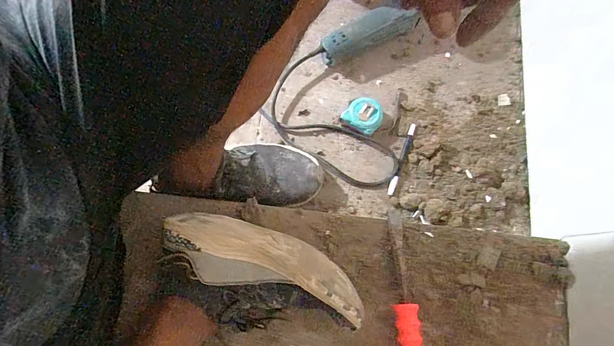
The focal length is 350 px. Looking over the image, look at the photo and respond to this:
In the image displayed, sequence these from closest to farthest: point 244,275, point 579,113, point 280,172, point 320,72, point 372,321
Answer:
point 244,275, point 372,321, point 280,172, point 320,72, point 579,113

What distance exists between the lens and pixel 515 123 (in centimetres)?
67.1

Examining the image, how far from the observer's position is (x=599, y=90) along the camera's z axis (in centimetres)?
72.1

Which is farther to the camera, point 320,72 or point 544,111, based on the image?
point 544,111

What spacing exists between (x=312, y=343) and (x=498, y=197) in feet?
1.344

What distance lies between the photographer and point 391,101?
0.680 meters

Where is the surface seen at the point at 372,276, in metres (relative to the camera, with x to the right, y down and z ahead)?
(0.096, 0.150, 0.510)

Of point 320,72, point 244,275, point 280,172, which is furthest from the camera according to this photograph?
point 320,72

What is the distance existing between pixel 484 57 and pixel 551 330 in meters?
0.508

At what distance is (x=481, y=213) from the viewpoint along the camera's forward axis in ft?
2.028

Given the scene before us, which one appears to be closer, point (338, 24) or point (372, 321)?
point (372, 321)

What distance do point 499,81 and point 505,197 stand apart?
0.768ft

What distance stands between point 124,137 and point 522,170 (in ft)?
2.150

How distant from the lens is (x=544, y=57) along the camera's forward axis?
79.4cm

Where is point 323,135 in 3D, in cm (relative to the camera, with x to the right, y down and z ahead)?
(3.0, -7.0, 65.8)

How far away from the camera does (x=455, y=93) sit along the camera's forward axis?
68.5 centimetres

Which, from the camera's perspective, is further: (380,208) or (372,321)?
(380,208)

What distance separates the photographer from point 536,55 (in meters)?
0.805

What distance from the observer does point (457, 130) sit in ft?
2.177

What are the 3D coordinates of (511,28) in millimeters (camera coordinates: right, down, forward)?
(420, -295, 717)

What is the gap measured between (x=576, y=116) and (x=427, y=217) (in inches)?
18.33

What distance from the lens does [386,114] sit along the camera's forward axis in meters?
0.670

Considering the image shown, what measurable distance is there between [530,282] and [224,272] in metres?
0.444
